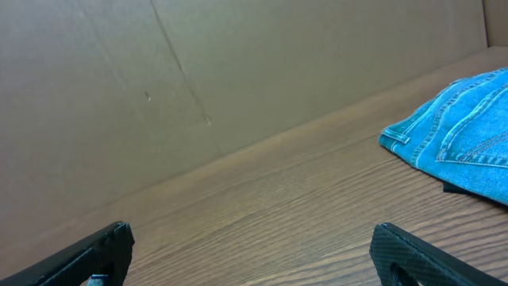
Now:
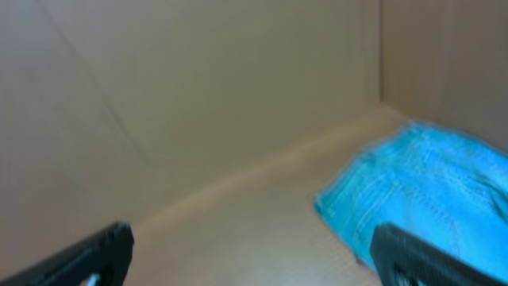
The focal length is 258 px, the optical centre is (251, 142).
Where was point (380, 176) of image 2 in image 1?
[483, 82]
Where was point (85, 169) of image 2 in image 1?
[143, 103]
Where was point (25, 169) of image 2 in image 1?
[98, 96]
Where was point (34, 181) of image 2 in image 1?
[103, 109]
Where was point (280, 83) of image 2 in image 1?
[340, 19]
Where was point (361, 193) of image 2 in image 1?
[450, 106]
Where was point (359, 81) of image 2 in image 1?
[451, 19]
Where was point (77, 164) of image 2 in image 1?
[137, 96]
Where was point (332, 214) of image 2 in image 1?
[407, 141]
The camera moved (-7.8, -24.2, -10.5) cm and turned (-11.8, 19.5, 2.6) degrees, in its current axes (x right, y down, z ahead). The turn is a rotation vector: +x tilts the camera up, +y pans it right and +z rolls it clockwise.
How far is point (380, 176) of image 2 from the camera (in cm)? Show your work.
Same point in image 1: (483, 82)
Lens distortion: small
Without the rotation = (483, 82) rotated by (11.8, -19.5, -2.6) degrees = (363, 33)
Shift in y = 33 - 176 = -143 px
Pixels from centre = 33 - 142 = -109 px
Depth = (focal length * move down - pixels from centre * move ahead) / shift = (258 * (-24.2) - (-109) * (-10.5)) / (-143) = (-6243.6 - 1144.5) / (-143) = -7388.1 / (-143) = 51.7 cm
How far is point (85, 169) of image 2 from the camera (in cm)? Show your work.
Same point in image 1: (143, 103)
Lens distortion: small
Without the rotation = (143, 103) rotated by (11.8, -19.5, -2.6) degrees = (1, 37)
Shift in y = 37 - 169 = -132 px
Pixels from centre = 37 - 142 = -105 px
Depth = (focal length * move down - pixels from centre * move ahead) / shift = (258 * (-24.2) - (-105) * (-10.5)) / (-132) = (-6243.6 - 1102.5) / (-132) = -7346.1 / (-132) = 55.7 cm
